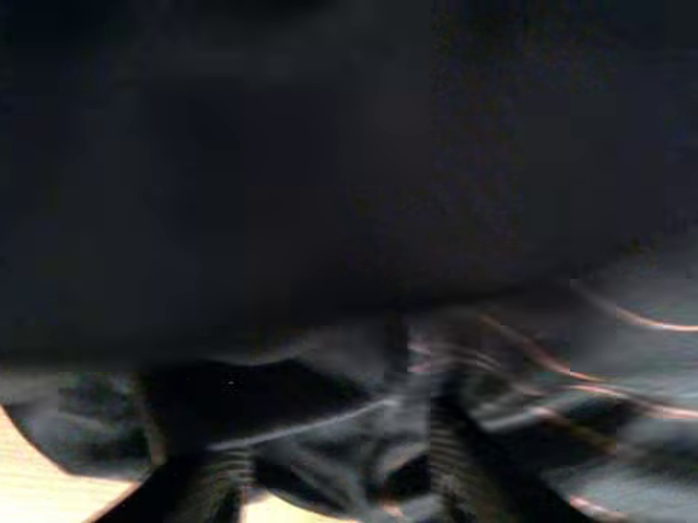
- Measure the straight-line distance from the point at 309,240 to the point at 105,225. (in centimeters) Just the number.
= 4.5
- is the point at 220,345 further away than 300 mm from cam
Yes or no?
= No
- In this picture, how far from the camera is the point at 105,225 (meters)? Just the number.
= 0.102
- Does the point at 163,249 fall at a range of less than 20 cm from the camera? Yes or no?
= Yes
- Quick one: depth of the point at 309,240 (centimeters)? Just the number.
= 10.2
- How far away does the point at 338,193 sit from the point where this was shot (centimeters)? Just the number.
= 9.8
